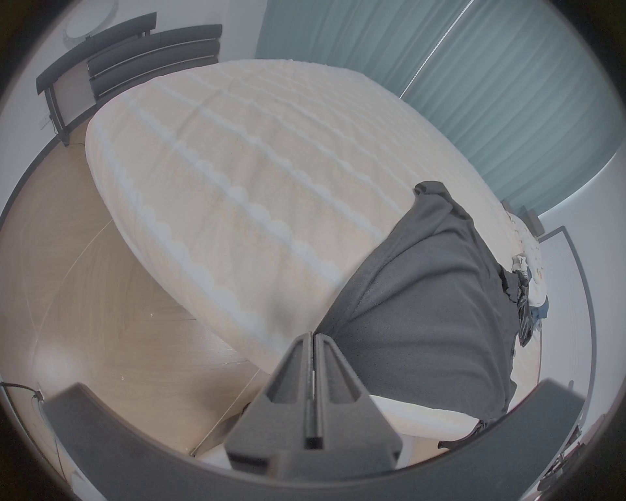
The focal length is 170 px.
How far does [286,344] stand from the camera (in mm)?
122

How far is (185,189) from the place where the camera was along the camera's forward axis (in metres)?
0.14

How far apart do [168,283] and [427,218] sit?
322mm

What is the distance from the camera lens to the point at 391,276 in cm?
16.0

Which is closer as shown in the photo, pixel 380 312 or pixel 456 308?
pixel 380 312

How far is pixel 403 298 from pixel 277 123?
29.2cm

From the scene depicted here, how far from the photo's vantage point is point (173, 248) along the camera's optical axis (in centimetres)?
11.8

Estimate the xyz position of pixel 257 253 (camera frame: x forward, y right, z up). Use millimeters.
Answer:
(138, -46, -2)

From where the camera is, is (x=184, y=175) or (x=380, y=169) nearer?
(x=184, y=175)

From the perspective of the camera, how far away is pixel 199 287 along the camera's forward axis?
11.8 centimetres

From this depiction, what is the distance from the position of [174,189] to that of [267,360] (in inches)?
7.07

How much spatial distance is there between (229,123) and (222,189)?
0.13 m

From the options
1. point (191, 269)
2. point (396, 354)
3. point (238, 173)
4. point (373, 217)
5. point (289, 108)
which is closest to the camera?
point (191, 269)

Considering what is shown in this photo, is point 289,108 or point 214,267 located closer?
point 214,267

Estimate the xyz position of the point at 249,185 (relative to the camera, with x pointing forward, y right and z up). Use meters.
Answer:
(0.159, -0.064, 0.067)

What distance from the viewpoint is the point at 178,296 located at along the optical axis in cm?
12.4

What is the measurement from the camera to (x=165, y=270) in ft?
0.39

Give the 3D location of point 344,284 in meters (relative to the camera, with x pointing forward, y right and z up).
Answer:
(0.152, 0.029, -0.031)

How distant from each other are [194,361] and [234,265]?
0.47 metres

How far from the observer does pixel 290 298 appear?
134mm

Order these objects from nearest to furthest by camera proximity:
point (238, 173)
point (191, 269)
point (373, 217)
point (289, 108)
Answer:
point (191, 269), point (238, 173), point (373, 217), point (289, 108)

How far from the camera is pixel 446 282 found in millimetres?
190

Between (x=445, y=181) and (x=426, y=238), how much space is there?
0.32 m
